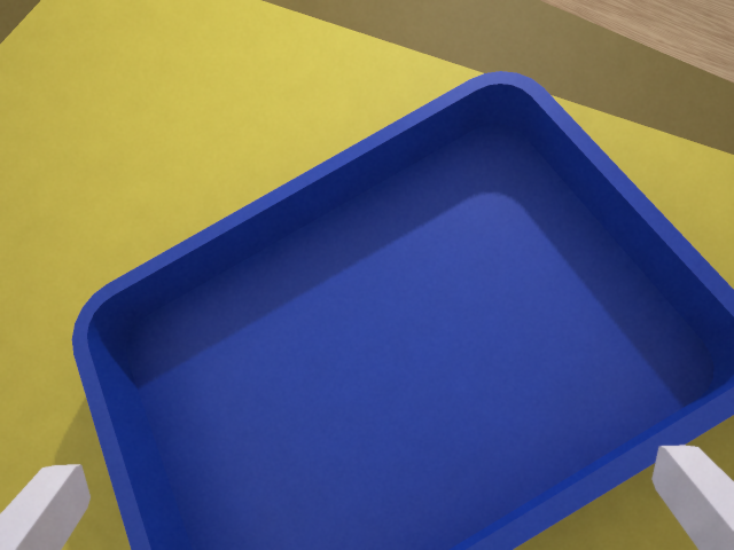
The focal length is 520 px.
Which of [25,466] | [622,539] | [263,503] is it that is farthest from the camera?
[25,466]

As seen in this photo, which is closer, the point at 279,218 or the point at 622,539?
the point at 622,539

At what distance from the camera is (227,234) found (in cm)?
22.1

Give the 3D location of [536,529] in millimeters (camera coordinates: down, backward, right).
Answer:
(79, -160, 52)

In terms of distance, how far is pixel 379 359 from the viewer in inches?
8.49

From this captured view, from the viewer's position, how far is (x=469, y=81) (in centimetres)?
22.6

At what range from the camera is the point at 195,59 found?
0.30 m

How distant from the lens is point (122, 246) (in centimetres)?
26.1

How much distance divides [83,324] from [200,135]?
119mm

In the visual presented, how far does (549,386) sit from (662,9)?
159.2 cm

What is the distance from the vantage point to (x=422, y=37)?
280 mm

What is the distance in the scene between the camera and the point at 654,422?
0.624ft

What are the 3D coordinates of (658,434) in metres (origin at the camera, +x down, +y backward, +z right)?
(0.051, -0.164, 0.093)

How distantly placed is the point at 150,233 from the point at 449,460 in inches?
7.07

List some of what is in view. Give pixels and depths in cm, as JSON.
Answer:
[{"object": "tray", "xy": [408, 344], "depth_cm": 21.6}]

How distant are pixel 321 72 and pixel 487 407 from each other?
19.4cm

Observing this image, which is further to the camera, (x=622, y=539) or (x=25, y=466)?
(x=25, y=466)

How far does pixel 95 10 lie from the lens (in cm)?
33.1
